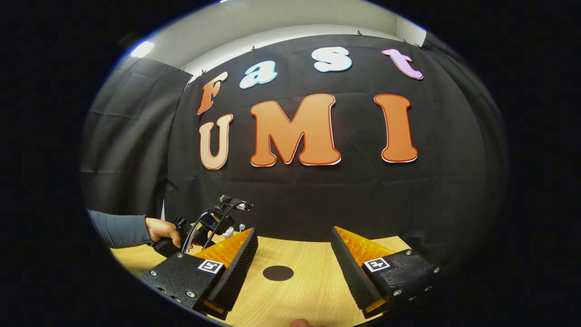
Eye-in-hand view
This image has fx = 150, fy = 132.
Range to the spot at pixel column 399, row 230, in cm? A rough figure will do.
around 41 cm

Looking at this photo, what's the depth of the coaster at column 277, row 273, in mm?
around 322 mm

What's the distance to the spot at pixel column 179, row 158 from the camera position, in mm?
around 754 mm

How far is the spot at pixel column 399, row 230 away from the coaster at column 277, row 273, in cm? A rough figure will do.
around 48 cm

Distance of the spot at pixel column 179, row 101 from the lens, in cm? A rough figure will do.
around 76 cm

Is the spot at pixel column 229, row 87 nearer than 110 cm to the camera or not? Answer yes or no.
yes

